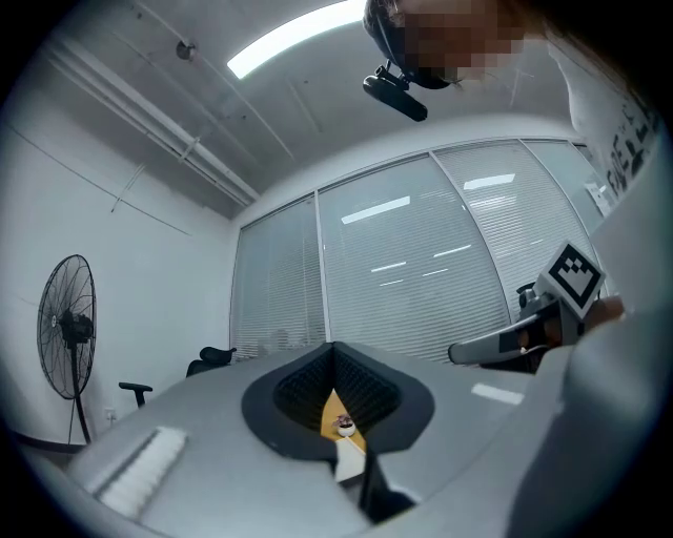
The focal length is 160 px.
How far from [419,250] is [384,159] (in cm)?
98.7

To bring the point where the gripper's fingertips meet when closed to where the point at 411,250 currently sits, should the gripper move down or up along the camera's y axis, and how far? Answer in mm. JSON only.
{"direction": "up", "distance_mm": 162}

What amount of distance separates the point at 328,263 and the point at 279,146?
2138 mm

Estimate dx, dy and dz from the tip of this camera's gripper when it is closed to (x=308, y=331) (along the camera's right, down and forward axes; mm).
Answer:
(-193, 407, 963)

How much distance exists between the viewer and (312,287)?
1.17 meters

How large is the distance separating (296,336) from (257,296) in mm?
563

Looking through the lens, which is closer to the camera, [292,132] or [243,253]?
[243,253]

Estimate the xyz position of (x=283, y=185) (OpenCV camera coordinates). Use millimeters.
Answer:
(-625, -1000, 1762)

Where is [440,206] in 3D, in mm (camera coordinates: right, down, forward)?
(764, -440, 984)

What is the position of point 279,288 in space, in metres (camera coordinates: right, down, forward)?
(-0.470, 0.182, 1.295)

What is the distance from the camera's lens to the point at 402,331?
0.85m

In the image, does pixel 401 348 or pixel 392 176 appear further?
pixel 392 176

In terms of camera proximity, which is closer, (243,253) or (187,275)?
(187,275)

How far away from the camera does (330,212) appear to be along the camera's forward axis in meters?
1.34

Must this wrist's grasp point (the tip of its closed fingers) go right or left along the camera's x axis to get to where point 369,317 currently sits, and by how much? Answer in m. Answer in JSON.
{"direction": "right", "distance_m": 0.211}

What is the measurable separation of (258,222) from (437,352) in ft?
6.73

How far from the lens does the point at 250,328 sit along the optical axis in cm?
128.5

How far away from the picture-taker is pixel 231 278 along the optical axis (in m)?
1.58

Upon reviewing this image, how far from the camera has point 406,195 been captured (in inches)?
43.83

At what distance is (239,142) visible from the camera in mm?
1618

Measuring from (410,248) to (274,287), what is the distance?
3.647 feet

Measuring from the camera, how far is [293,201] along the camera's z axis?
1555 mm

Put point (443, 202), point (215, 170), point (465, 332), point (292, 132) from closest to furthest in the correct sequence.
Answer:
point (465, 332) < point (443, 202) < point (215, 170) < point (292, 132)

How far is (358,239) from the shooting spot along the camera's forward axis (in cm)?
115.6

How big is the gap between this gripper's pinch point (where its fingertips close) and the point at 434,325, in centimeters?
93.1

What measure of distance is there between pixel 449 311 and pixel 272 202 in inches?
77.43

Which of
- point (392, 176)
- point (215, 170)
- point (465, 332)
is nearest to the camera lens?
point (465, 332)
